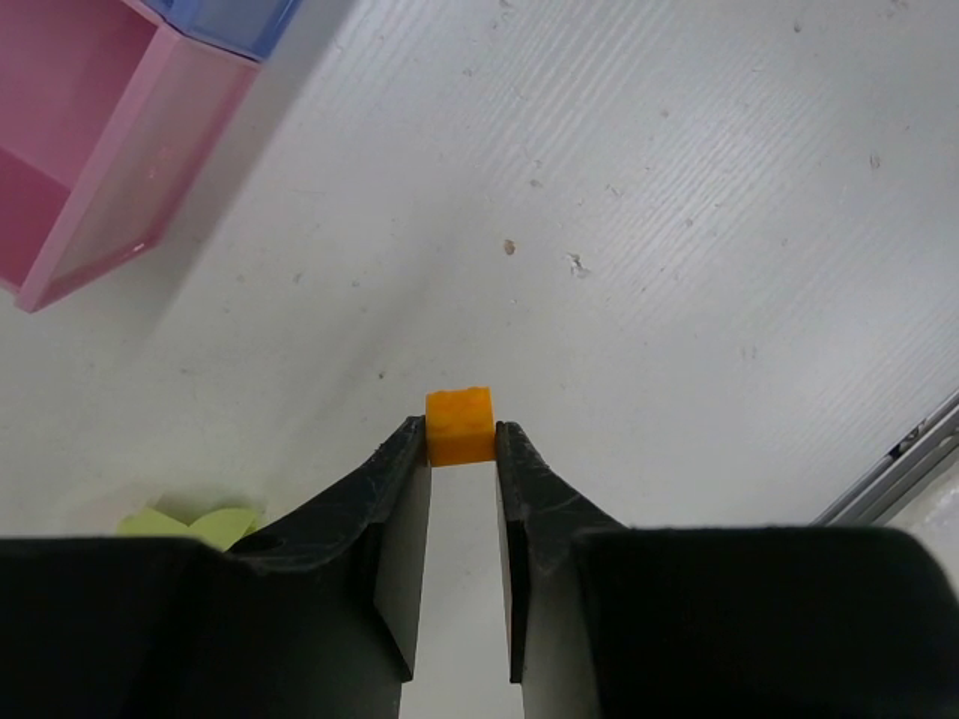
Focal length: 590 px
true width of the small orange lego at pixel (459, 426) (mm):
16
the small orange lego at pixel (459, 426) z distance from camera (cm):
14
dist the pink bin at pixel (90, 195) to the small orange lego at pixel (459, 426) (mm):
97
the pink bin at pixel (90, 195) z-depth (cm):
13
